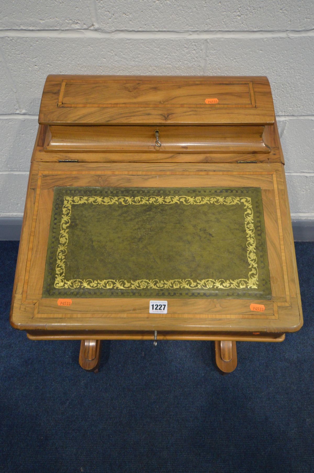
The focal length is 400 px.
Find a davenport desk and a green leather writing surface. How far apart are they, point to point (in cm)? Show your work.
Davenport desk: at (157, 215), depth: about 85.1 cm
Green leather writing surface: at (157, 244), depth: about 82.7 cm
Difference in the image plane: about 6.1 cm
Depth difference = 85.1 - 82.7 = 2.4 cm
Total distance = sqrt(difference in the image plane^2 + depth difference^2) = sqrt(6.1^2 + 2.4^2) = 6.6 cm
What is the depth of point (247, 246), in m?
0.83
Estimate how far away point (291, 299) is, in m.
0.80
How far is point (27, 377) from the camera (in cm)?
120.8
